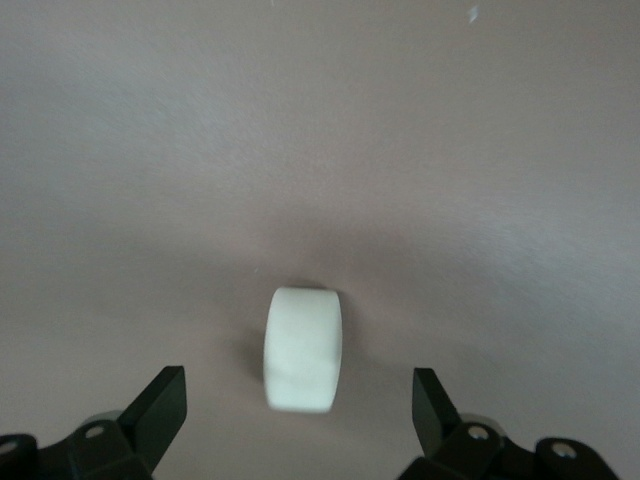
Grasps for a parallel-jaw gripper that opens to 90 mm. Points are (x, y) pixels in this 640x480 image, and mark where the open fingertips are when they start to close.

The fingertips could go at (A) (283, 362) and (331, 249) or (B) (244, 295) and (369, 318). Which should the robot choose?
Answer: B

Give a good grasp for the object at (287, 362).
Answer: [[250, 335], [357, 343]]

